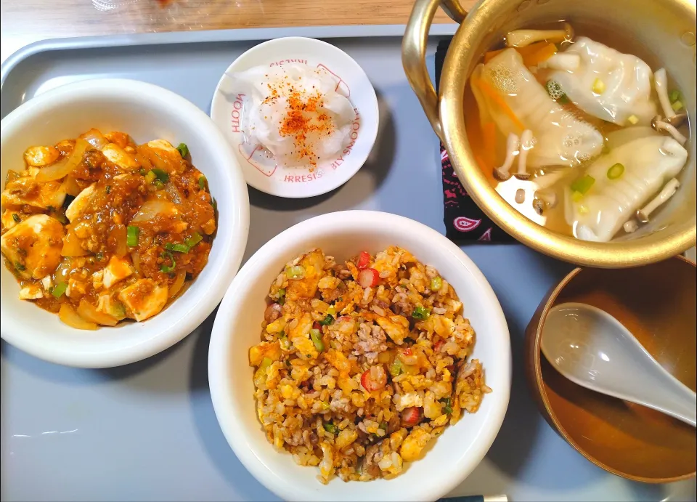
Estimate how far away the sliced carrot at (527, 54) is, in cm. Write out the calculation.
Edge pixels: (483, 61), (556, 47)
Actual size ≈ 4.6 cm
Size in pixels = √((556 - 483)² + (61 - 47)²) = 74 px
Focal length ≈ 550 px
Depth = focal length × actual size / size in pixels = 550 × 4.6 / 74 = 34.2 cm
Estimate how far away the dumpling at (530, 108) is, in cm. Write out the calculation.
Edge pixels: (480, 65), (580, 164)
Actual size ≈ 8.6 cm
Size in pixels = √((580 - 480)² + (164 - 65)²) = 141 px
Depth = focal length × actual size / size in pixels = 550 × 8.6 / 141 = 33.5 cm
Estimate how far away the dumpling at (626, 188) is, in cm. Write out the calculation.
Edge pixels: (573, 235), (673, 138)
Actual size ≈ 8.3 cm
Size in pixels = √((673 - 573)² + (235 - 138)²) = 139 px
Depth = focal length × actual size / size in pixels = 550 × 8.3 / 139 = 32.8 cm
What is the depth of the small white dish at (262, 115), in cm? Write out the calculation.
Edge pixels: (210, 116), (378, 116)
Actual size ≈ 11.7 cm
Size in pixels = 378 - 210 = 168 px
Depth = focal length × actual size / size in pixels = 550 × 11.7 / 168 = 38.3 cm
